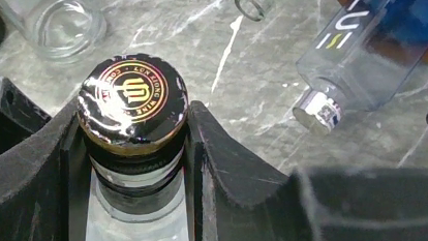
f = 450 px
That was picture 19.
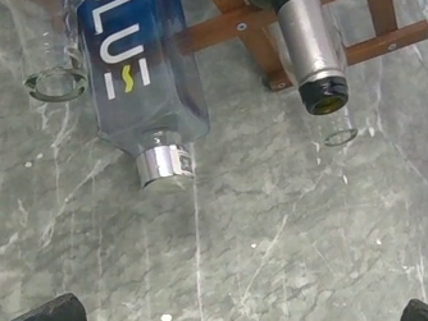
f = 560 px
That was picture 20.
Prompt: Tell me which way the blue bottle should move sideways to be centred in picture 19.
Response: Left.

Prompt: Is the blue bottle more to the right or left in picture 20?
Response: Left.

